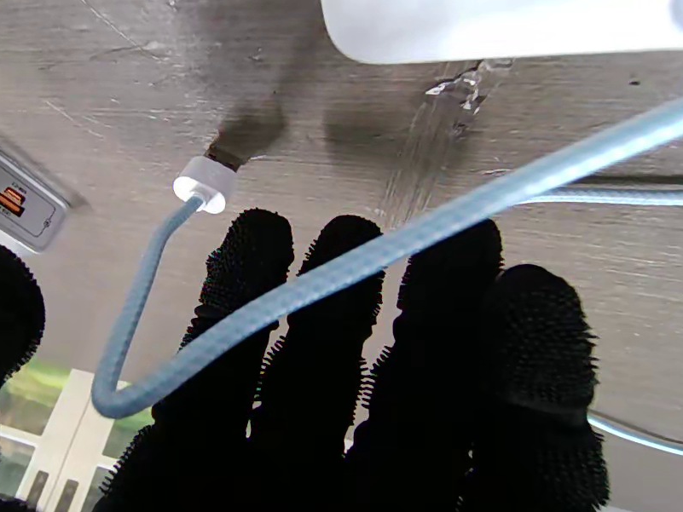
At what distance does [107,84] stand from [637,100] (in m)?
0.131

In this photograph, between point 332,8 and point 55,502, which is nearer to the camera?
point 332,8

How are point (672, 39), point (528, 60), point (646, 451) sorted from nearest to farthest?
point (672, 39), point (528, 60), point (646, 451)

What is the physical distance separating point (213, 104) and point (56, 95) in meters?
0.055

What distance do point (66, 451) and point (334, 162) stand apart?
51.2 centimetres

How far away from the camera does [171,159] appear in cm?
15.3

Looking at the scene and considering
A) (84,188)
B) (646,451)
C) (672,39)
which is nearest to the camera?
(672,39)

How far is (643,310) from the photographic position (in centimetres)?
17.7

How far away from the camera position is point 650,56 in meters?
0.101

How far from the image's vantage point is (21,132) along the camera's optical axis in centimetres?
15.3

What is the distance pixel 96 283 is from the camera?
0.881ft

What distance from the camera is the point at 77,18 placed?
0.359 ft

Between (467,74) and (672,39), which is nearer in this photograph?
(672,39)

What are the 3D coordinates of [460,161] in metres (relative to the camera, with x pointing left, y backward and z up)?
(-0.030, -0.132, 0.025)

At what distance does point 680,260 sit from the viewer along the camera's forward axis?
15.1 centimetres

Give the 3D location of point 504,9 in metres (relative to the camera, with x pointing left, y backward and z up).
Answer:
(-0.022, -0.069, 0.034)

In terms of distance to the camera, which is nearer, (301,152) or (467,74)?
(467,74)

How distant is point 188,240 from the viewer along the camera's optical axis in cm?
19.7

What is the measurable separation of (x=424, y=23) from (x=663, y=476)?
365 mm

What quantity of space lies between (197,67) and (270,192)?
5.1 centimetres

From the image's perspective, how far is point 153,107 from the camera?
13.2 centimetres

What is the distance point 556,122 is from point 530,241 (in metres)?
0.048

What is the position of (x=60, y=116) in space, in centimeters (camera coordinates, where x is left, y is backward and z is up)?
(9.4, -14.2, 4.7)
